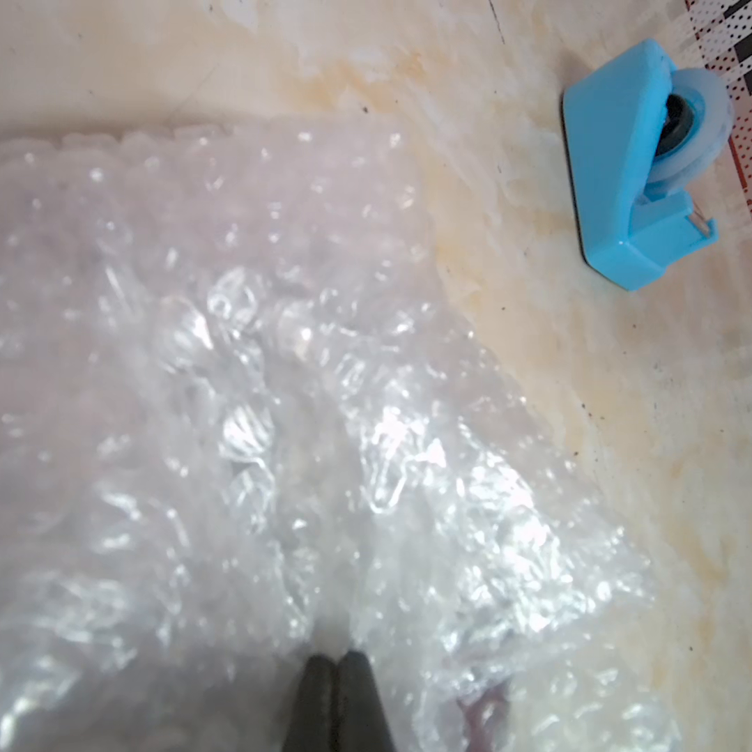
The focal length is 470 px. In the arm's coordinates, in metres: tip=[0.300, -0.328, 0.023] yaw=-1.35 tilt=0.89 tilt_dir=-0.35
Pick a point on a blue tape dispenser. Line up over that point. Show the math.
Blue tape dispenser: pixel (626, 175)
Spot straight below the gripper: (305, 668)
Gap right in the image ≈ 0.156 m
Gap up in the image ≈ 0.174 m
Image right, in the arm's axes = (cos(yaw), sin(yaw)) = (cos(-1.35), sin(-1.35)) = (0.219, -0.976)
Image up, in the arm's axes = (-sin(yaw), cos(yaw)) = (0.976, 0.219)
Move = gap right × image right + gap up × image up = 0.156 × (0.219, -0.976) + 0.174 × (0.976, 0.219) = (0.204, -0.114) m
Target = tip + move = (0.300, -0.328) + (0.204, -0.114) = (0.504, -0.442) m
Length of the move = √(0.204² + (-0.114)²) = 0.234 m
Already lined up (within 0.02 m)? 0.234 ≥ 0.02, so no
